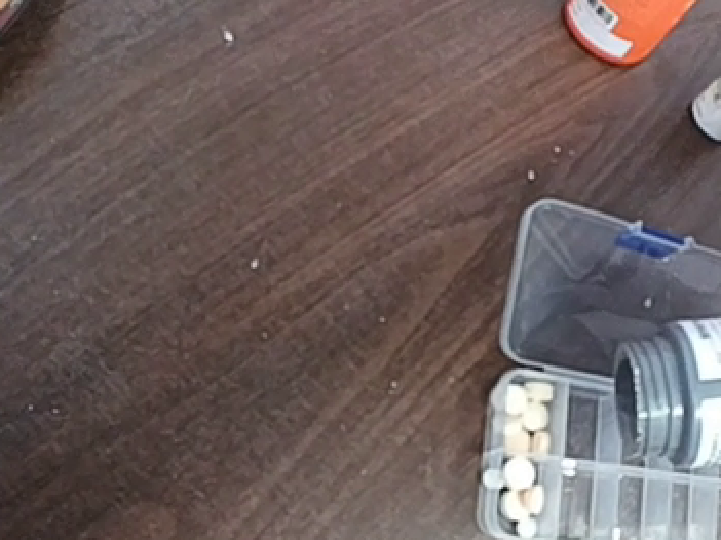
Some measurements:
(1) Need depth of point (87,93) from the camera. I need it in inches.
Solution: about 11.1 in
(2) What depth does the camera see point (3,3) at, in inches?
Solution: about 11.0 in
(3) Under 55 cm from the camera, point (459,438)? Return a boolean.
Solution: true
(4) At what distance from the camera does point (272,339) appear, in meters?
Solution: about 0.258 m
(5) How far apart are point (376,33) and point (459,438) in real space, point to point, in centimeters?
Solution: about 19.1 cm
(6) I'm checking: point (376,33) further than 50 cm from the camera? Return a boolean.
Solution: false
